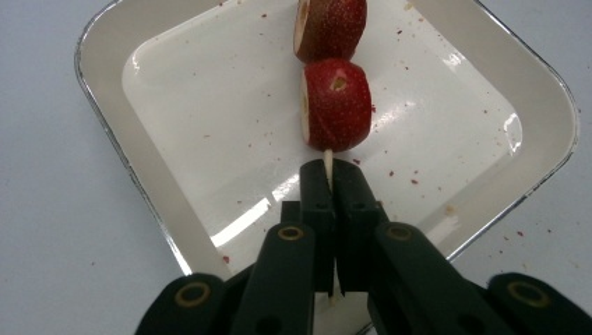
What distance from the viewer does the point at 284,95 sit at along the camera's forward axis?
12.7 cm

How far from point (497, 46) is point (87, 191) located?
0.17 m

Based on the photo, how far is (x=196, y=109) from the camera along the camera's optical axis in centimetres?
12.4

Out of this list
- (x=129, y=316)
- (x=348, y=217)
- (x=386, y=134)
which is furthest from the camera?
(x=386, y=134)

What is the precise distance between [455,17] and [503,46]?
24 millimetres

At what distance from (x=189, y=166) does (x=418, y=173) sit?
89mm

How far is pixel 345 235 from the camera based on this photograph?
0.08m

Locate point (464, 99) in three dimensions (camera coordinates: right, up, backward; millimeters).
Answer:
(72, 29, -130)

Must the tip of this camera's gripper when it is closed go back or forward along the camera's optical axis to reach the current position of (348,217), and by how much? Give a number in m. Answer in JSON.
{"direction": "back", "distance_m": 0.039}

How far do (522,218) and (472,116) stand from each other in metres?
0.04

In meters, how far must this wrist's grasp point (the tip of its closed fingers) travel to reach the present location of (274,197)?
0.02

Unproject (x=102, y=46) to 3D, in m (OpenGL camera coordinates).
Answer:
(-0.077, 0.048, -0.119)

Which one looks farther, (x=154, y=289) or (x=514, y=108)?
(x=514, y=108)

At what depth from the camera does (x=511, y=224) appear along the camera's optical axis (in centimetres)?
11.6

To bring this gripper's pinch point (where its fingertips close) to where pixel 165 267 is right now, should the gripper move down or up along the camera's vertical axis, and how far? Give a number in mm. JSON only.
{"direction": "down", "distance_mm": 28}

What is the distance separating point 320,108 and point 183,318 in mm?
61

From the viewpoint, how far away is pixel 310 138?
93mm

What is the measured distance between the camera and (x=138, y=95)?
0.411ft

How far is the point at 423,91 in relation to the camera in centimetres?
13.0

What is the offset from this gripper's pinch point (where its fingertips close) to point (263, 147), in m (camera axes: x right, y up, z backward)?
(-0.023, 0.015, -0.006)

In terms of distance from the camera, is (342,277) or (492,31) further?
(492,31)

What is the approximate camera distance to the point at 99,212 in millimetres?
112

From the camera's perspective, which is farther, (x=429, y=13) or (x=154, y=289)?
(x=429, y=13)

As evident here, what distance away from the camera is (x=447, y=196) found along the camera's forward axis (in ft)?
0.38

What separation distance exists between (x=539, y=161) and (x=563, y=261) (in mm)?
39

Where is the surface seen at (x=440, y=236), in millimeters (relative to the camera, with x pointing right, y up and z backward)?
(53, -25, -111)

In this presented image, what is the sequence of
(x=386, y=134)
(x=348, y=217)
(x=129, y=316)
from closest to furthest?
(x=348, y=217) → (x=129, y=316) → (x=386, y=134)
